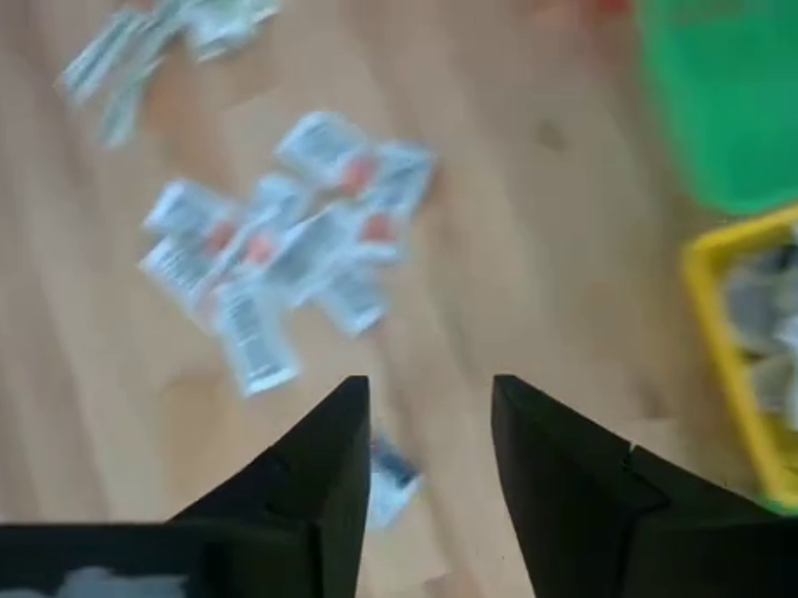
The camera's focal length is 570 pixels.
**Question:** Does the white packet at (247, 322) have a width above 5.5cm? Write 1 for yes and 0 for no.
**Answer:** 0

**Question:** Determine whether the white packet must move left or right to become horizontally centred in the image.
**Answer:** Right.

